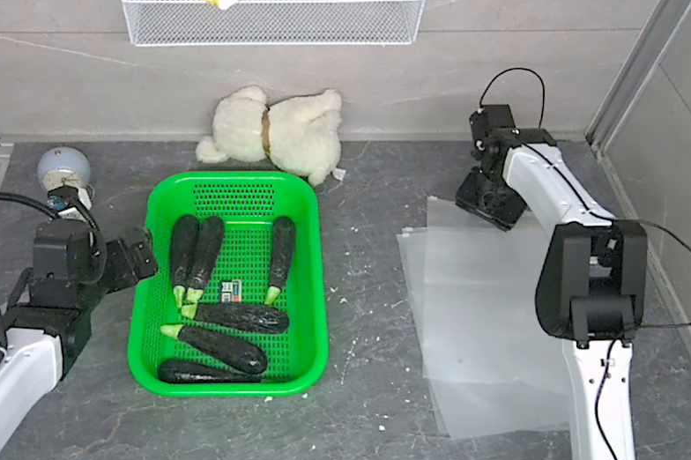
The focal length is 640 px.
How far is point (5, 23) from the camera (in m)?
1.080
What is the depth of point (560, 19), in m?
1.066
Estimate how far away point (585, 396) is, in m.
0.679
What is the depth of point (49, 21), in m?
1.071
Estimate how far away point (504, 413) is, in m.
0.889
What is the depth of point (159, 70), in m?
1.159
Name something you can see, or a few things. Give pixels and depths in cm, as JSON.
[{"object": "dark eggplant right upright", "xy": [284, 229], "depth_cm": 103.8}, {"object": "dark eggplant lower diagonal", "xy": [213, 348], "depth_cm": 91.7}, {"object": "green plastic basket", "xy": [251, 207], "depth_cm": 109.0}, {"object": "dark eggplant middle horizontal", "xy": [258, 317], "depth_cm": 93.8}, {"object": "white plush toy", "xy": [299, 136], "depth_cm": 111.5}, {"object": "dark eggplant bottom", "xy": [172, 371], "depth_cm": 89.0}]
